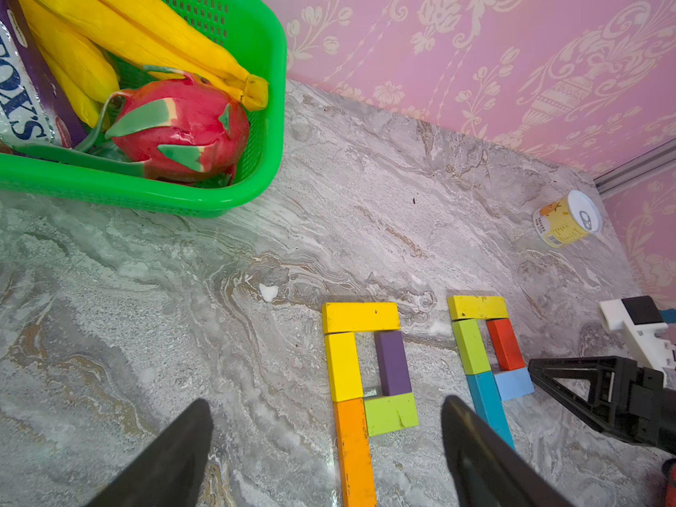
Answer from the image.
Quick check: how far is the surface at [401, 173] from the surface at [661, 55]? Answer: Looks like 403 mm.
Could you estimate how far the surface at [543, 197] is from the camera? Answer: That's 573 mm.
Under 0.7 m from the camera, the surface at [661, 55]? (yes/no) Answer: Yes
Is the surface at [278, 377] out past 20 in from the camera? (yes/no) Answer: No
